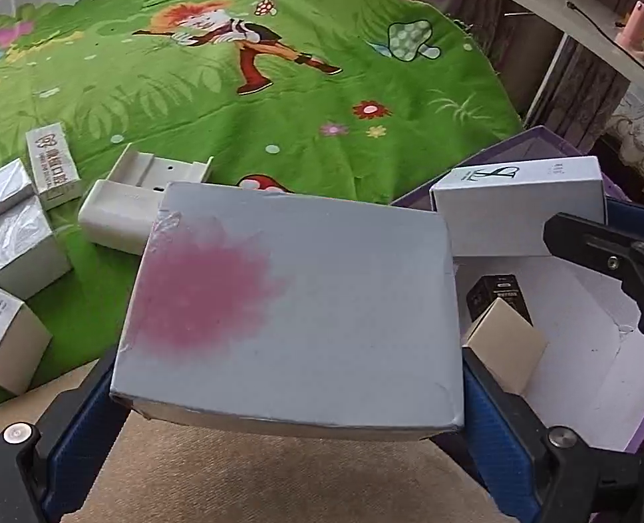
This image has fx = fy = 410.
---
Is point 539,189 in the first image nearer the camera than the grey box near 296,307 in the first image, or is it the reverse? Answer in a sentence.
Looking at point 539,189 in the first image and the grey box near 296,307 in the first image, what sits nearer the lens is the grey box near 296,307 in the first image.
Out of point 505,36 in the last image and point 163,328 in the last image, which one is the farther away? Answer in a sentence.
Between point 505,36 in the last image and point 163,328 in the last image, the object deeper in the scene is point 505,36 in the last image.
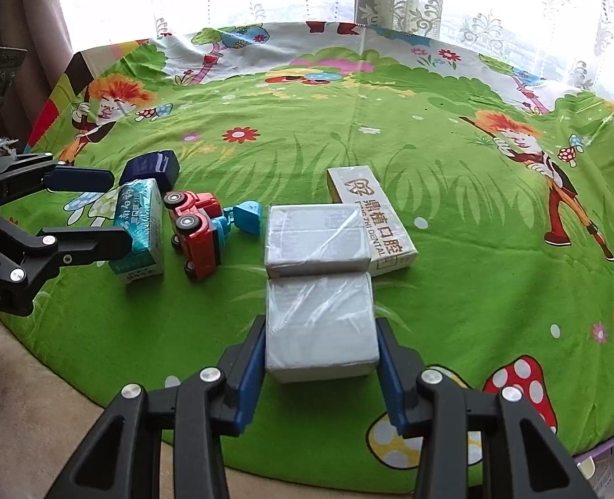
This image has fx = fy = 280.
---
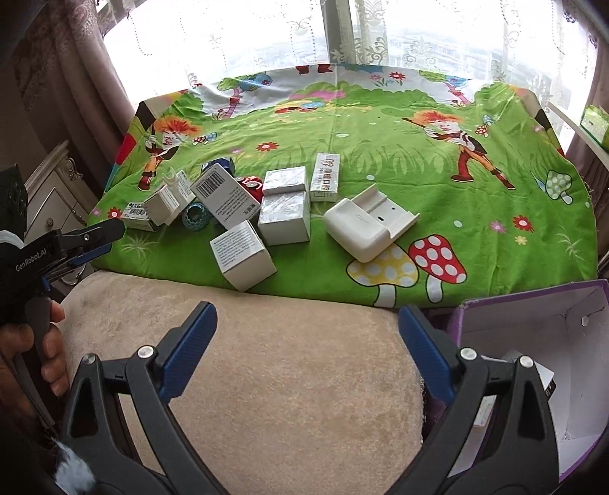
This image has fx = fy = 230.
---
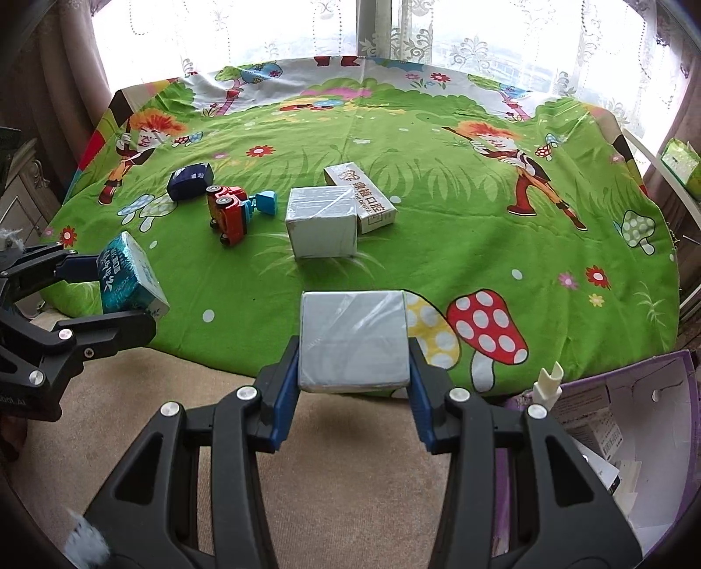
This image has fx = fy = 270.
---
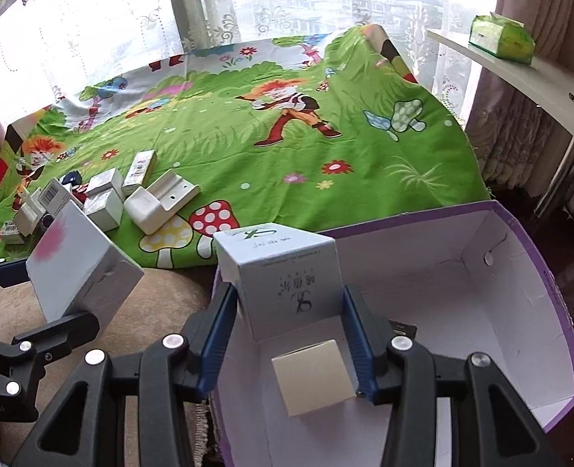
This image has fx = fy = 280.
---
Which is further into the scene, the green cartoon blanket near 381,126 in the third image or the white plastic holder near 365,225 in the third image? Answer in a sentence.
Out of the green cartoon blanket near 381,126 in the third image and the white plastic holder near 365,225 in the third image, the one further from the camera is the green cartoon blanket.
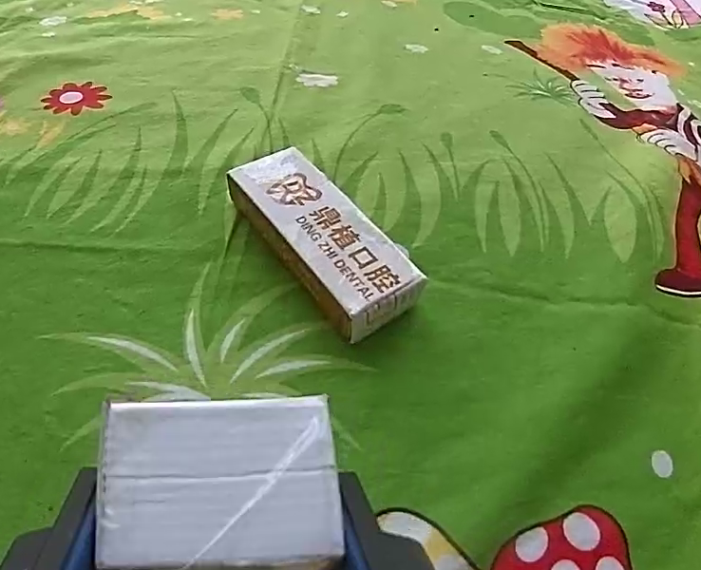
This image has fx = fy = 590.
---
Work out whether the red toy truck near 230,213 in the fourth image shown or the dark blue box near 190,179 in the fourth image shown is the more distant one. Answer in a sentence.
When the red toy truck near 230,213 in the fourth image shown and the dark blue box near 190,179 in the fourth image shown are compared by camera distance, the farther is the dark blue box.
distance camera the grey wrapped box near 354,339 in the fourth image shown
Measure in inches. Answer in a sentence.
The grey wrapped box near 354,339 in the fourth image shown lies at roughly 4.0 in from the camera.
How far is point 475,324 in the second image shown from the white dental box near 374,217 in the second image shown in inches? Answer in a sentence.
The white dental box near 374,217 in the second image shown lies at a distance from point 475,324 in the second image shown of about 3.4 in.
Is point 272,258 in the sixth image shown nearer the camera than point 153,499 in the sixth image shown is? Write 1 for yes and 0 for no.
0
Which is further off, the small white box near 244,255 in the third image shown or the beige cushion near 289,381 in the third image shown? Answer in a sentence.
Ranking the small white box near 244,255 in the third image shown and the beige cushion near 289,381 in the third image shown by depth, the farther comes out as the small white box.
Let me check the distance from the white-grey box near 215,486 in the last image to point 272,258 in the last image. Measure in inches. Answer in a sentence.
As the crow flies, the white-grey box near 215,486 in the last image to point 272,258 in the last image is 4.7 in.
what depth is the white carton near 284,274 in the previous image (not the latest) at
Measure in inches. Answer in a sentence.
The camera sees the white carton near 284,274 in the previous image (not the latest) at a depth of 4.0 in.
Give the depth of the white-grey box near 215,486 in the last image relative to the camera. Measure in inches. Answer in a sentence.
The white-grey box near 215,486 in the last image lies at roughly 3.8 in from the camera.
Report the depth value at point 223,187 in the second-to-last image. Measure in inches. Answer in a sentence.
Point 223,187 in the second-to-last image sits 12.2 in from the camera.
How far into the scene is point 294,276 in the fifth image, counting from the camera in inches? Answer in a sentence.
Point 294,276 in the fifth image sits 4.1 in from the camera.
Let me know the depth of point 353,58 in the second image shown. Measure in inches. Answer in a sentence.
From where the picture was taken, point 353,58 in the second image shown is about 15.7 in away.
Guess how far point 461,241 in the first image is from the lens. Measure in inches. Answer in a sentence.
Measured from the camera, point 461,241 in the first image is 7.6 in away.
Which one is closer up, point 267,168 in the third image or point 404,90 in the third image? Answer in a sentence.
Between point 267,168 in the third image and point 404,90 in the third image, the one that comes first in depth is point 267,168 in the third image.
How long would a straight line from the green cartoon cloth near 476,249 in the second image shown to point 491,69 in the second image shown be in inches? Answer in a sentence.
The estimated distance from point 491,69 in the second image shown to the green cartoon cloth near 476,249 in the second image shown is 18.4 in.
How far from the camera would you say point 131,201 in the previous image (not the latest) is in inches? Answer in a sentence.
The camera sees point 131,201 in the previous image (not the latest) at a depth of 11.0 in.
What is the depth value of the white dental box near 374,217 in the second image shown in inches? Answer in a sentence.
Relative to the camera, the white dental box near 374,217 in the second image shown sits at a depth of 6.2 in.
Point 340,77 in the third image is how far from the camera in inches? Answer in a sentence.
From the lens, point 340,77 in the third image is about 20.5 in away.
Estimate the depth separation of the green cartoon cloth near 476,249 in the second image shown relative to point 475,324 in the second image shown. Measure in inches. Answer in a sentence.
Along the optical axis, the green cartoon cloth near 476,249 in the second image shown is offset behind point 475,324 in the second image shown by 1.2 in.
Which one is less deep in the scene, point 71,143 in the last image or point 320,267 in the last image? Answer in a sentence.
Between point 320,267 in the last image and point 71,143 in the last image, the nearer to the camera turns out to be point 320,267 in the last image.
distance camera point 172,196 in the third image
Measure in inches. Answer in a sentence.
Looking through the camera, point 172,196 in the third image is about 10.0 in away.
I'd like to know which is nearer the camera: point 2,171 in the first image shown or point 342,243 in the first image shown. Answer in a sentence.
Between point 2,171 in the first image shown and point 342,243 in the first image shown, the one more in the foreground is point 342,243 in the first image shown.
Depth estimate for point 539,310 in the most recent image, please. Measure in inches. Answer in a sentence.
The distance from the camera to point 539,310 in the most recent image is 8.1 in.
